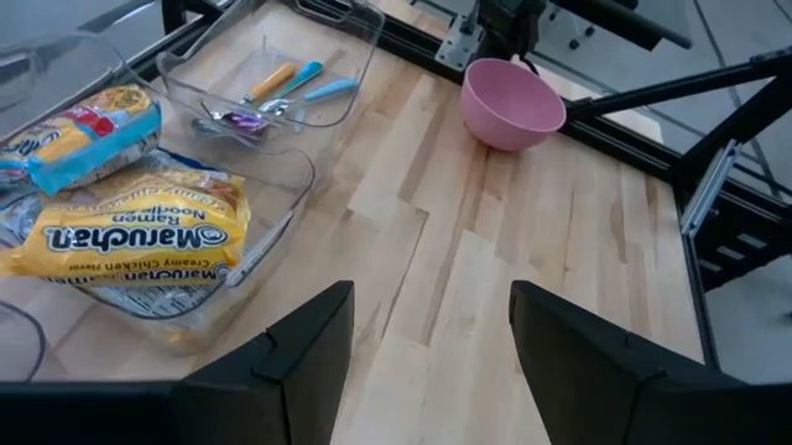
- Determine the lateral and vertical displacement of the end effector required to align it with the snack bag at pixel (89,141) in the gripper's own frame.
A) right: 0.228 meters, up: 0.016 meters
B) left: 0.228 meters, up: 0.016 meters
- B
